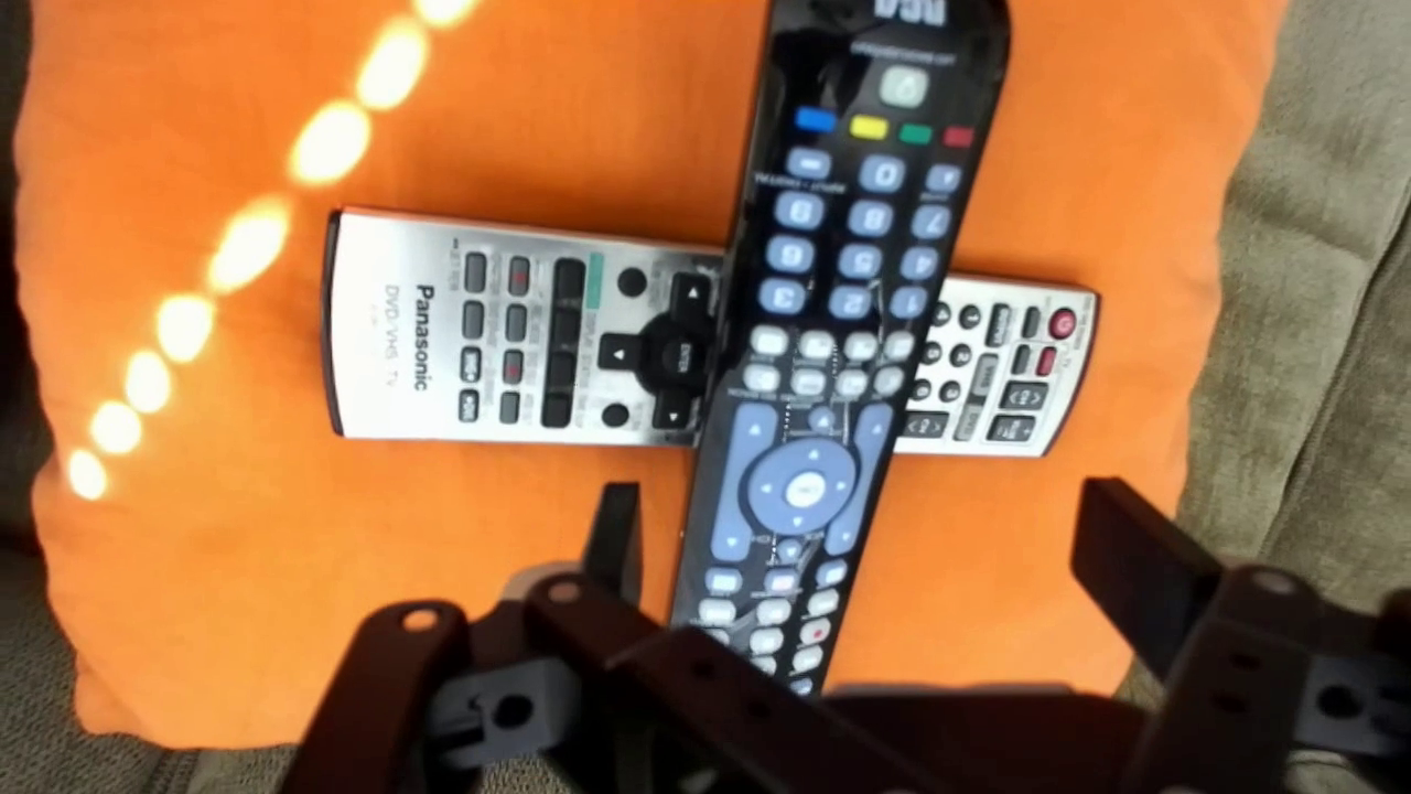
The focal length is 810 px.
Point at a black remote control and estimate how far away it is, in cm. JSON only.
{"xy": [884, 67], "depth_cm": 13.9}
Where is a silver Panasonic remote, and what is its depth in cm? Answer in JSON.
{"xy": [458, 365], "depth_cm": 17.5}
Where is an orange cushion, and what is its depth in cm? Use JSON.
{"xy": [247, 530], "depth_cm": 20.0}
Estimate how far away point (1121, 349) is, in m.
0.238
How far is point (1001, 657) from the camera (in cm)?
25.8
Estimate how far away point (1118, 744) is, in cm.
8.7
